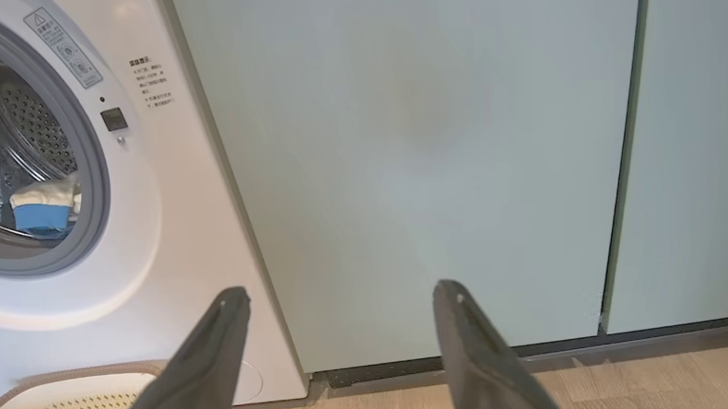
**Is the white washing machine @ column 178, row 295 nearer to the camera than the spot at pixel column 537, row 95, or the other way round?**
The spot at pixel column 537, row 95 is in front.

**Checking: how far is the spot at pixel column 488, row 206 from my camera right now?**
The depth is 0.519m.

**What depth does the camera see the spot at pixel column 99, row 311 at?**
Around 0.587m.

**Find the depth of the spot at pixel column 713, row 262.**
0.560m, roughly.

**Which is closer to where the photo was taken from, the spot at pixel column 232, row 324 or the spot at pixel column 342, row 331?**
The spot at pixel column 232, row 324 is closer.

